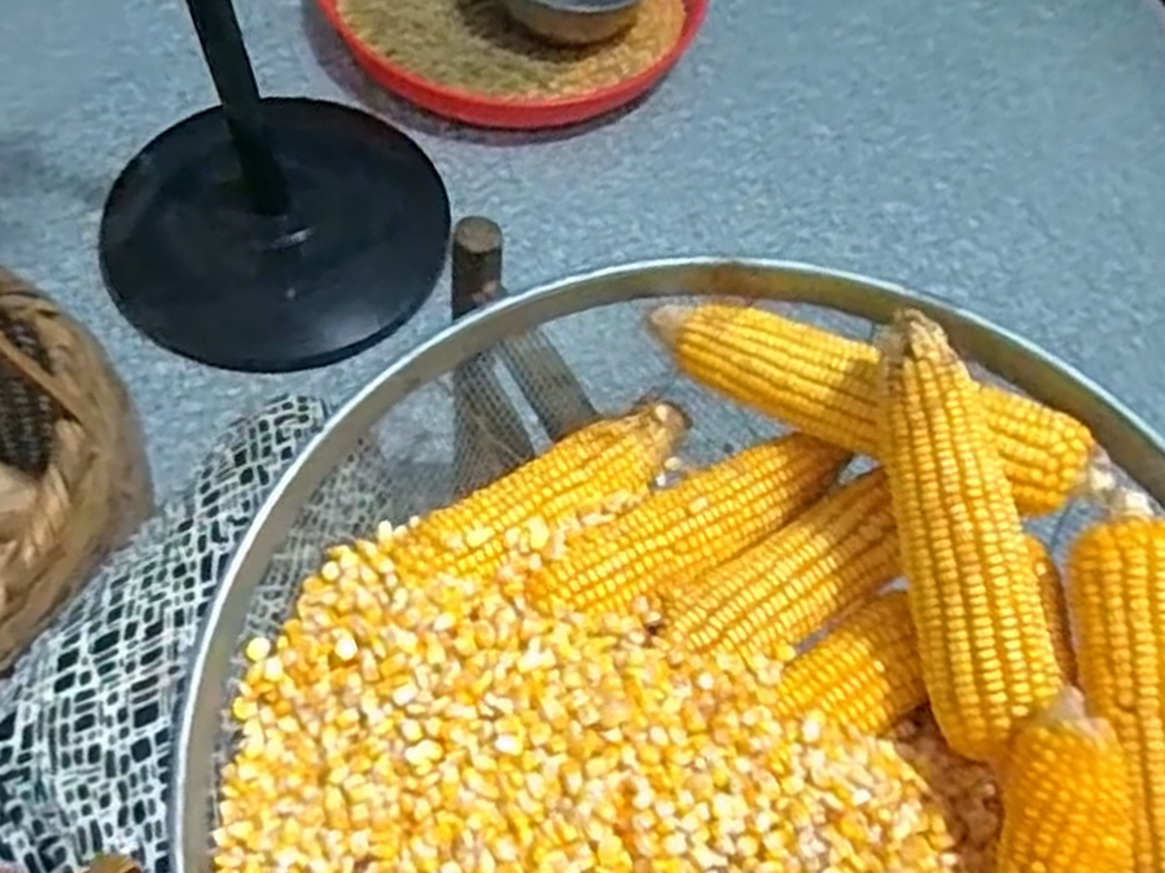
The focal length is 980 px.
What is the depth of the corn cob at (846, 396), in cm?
51.6
